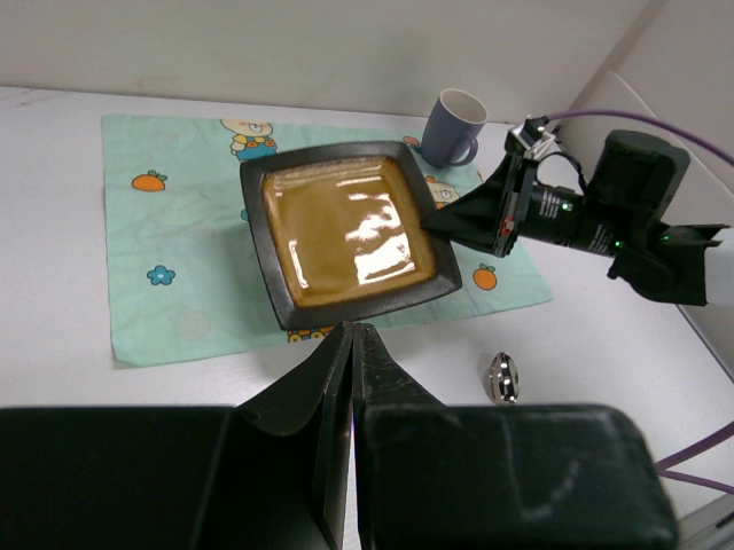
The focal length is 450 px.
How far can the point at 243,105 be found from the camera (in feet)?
2.182

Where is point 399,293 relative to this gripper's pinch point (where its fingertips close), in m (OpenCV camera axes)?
(0.035, -0.004, 0.299)

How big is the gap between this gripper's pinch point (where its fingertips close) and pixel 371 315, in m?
0.286

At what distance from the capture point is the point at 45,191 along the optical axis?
0.480m

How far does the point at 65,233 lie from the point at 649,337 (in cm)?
77.8

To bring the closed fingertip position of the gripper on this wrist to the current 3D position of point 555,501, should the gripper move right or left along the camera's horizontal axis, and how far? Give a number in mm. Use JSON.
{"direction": "right", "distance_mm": 18}

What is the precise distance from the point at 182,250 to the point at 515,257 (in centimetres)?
45.8

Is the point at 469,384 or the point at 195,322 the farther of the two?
the point at 469,384

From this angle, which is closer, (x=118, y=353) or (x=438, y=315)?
(x=118, y=353)

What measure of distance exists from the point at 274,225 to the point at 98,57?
0.342 meters

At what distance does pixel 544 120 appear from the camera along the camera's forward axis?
494mm

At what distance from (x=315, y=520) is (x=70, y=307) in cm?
44.4

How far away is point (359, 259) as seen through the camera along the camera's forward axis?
1.519ft

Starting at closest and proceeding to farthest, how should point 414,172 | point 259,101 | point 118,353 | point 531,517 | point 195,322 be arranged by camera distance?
point 531,517, point 118,353, point 195,322, point 414,172, point 259,101

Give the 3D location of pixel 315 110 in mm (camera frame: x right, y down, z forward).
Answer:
(-87, -274, 716)

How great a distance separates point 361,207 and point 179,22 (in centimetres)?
33.6

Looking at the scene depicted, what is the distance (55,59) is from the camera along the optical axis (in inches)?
21.18

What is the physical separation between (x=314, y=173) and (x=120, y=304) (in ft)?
0.776

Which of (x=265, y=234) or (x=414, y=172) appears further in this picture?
(x=414, y=172)

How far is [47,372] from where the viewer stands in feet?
1.258

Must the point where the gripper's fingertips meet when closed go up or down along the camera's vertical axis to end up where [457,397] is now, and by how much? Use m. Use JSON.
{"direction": "down", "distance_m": 0.114}

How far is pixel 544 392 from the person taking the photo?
1.795 feet

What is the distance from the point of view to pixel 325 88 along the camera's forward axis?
2.285ft

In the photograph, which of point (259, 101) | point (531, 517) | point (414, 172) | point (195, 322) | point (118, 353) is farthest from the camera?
point (259, 101)

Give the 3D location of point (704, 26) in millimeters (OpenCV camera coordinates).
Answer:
(536, -409, 714)

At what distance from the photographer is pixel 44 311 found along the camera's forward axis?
1.348 feet

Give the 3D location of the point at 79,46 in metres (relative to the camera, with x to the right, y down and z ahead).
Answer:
(-0.350, -0.284, 0.535)
